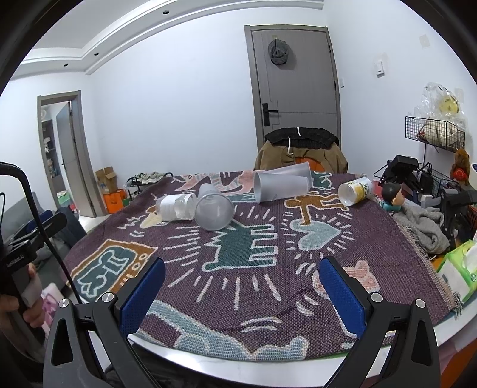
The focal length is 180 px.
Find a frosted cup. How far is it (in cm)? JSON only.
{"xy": [214, 209], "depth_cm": 38.8}
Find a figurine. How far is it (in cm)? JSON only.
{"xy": [391, 194], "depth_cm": 33.6}
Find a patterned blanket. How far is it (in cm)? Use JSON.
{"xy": [242, 291], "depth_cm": 24.8}
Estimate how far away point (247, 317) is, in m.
0.21
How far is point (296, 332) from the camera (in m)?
0.17
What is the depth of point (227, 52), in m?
1.39
